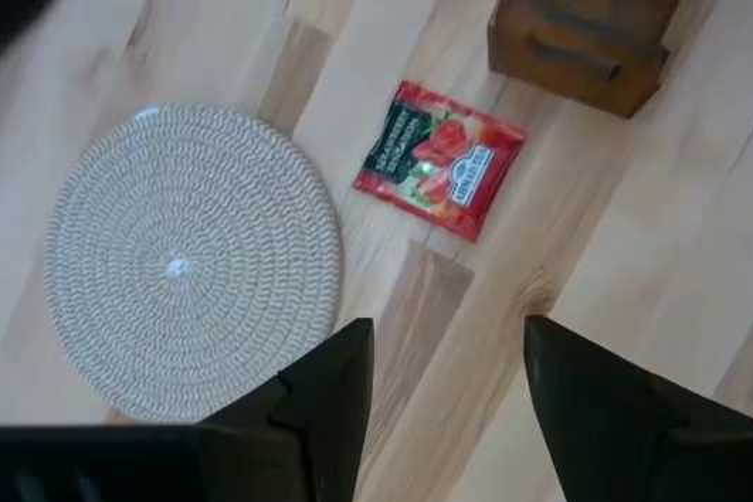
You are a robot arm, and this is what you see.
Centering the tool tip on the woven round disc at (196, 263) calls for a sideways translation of 5.4in left.
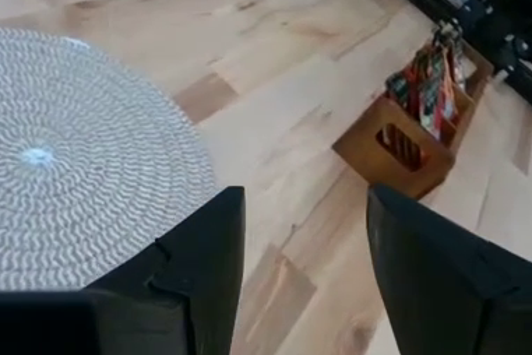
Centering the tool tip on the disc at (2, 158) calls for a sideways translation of 5.6in left.
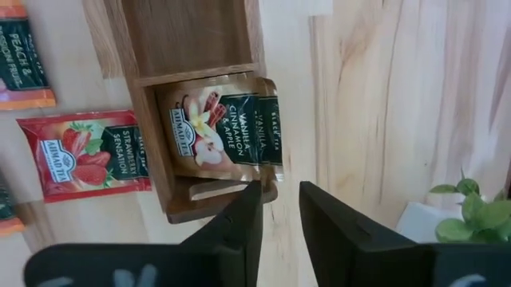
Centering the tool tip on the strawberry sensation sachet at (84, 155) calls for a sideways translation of 5.3in left.
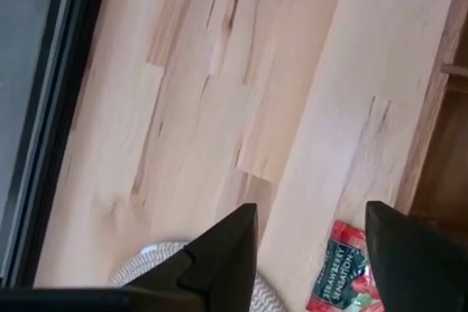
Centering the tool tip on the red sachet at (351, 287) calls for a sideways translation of 1.4in right.
